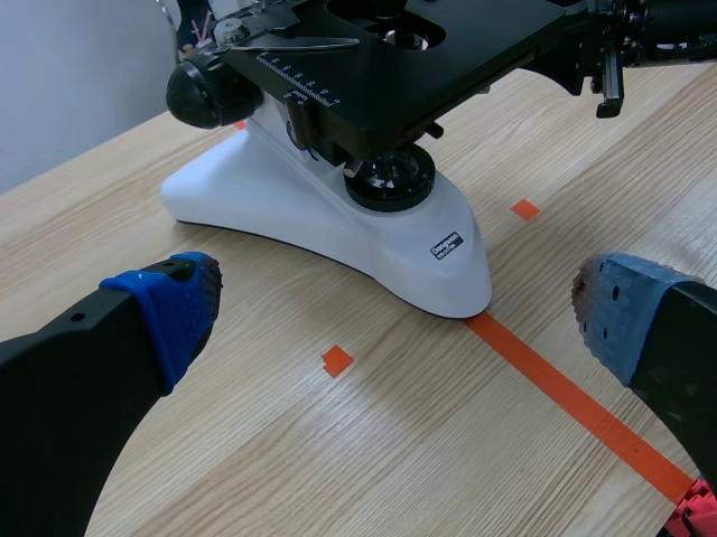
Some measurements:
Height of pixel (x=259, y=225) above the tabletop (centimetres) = 3
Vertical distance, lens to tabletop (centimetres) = 30
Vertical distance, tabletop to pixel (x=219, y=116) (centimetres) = 12
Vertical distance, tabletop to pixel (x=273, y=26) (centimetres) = 19
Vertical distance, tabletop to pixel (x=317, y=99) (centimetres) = 18
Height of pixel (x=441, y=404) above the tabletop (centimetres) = 0
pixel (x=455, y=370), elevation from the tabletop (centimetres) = 0
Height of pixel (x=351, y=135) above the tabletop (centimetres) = 18
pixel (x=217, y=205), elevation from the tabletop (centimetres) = 4
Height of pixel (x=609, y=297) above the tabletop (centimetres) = 21
